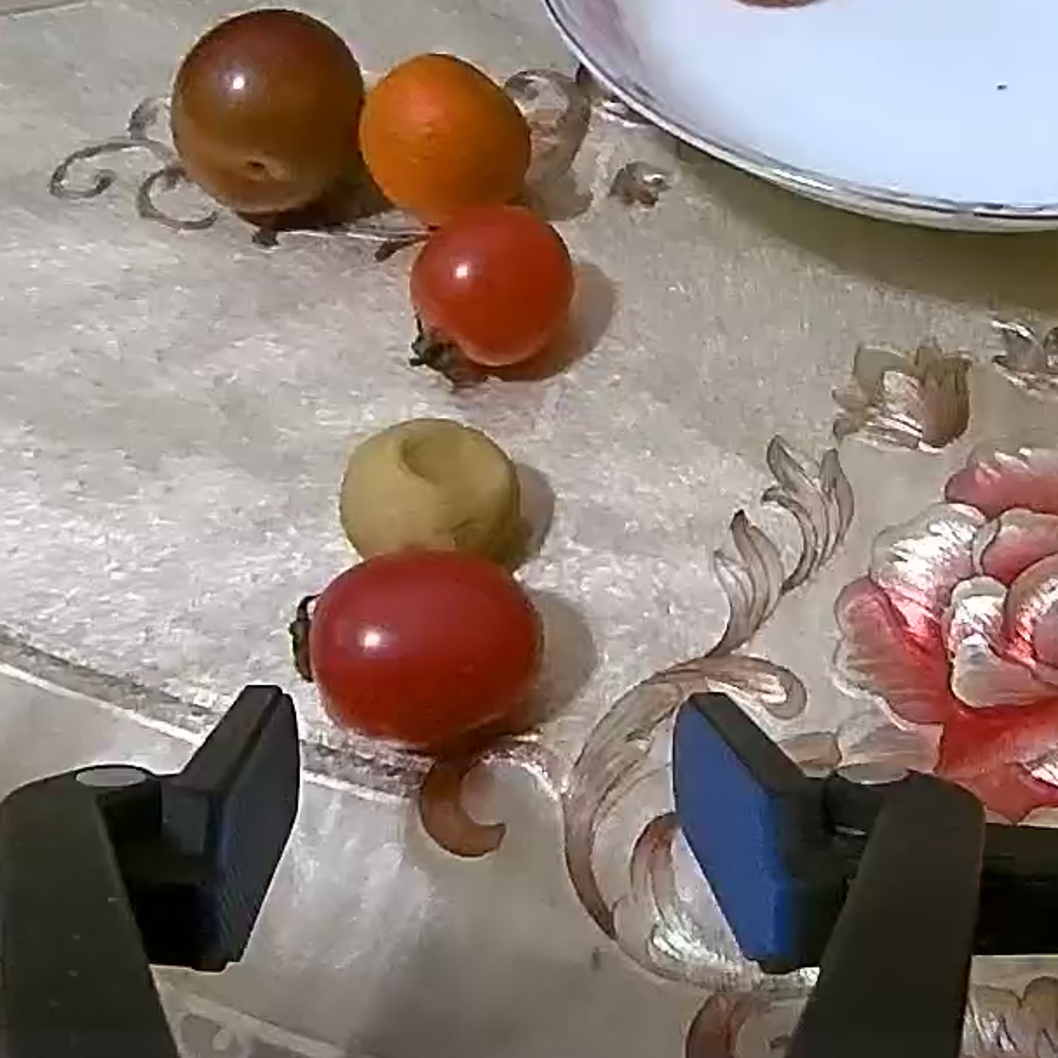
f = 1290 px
In the photo, the dark red-brown round fruit @ 269,112 appears, relative to the small red tomato @ 490,286, more to the left.
Relative to the larger red tomato @ 426,647, the dark red-brown round fruit @ 269,112 is, in the camera's directions, 3.4 centimeters to the left, 9.2 centimeters up and 6.4 centimeters forward.
Moving the pale tan round fruit @ 429,490 over to the dark red-brown round fruit @ 269,112 requires a horizontal shift in the frame to the left.
